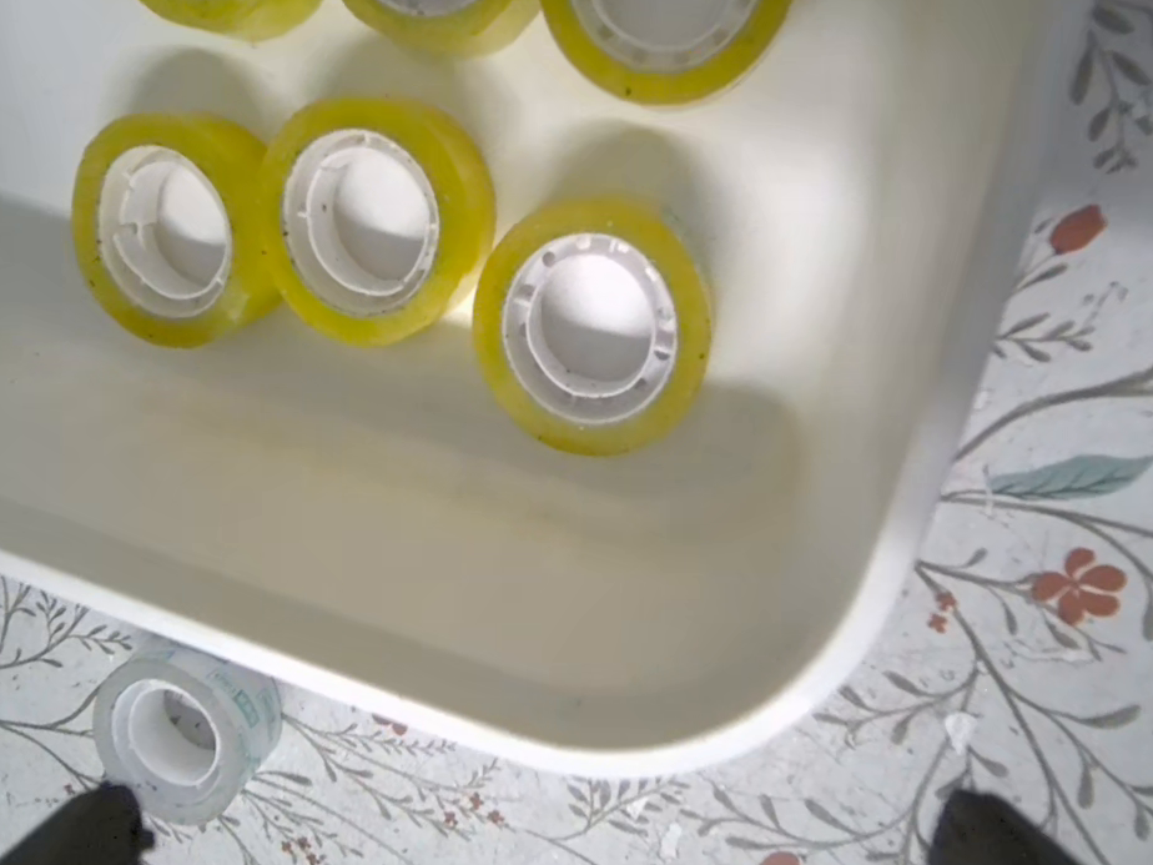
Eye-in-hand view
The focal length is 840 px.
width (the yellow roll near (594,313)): 1.9 in.
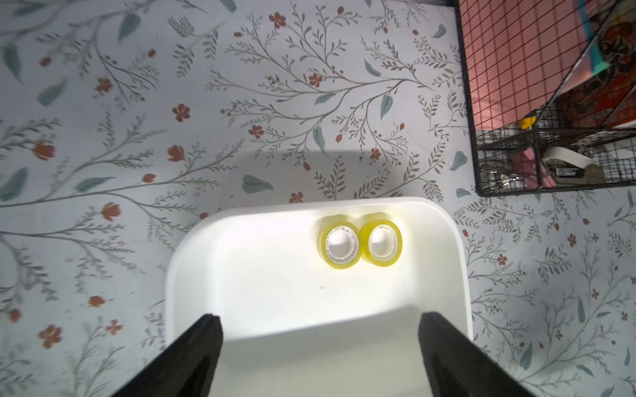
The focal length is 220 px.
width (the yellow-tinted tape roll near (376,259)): 1.8 in.
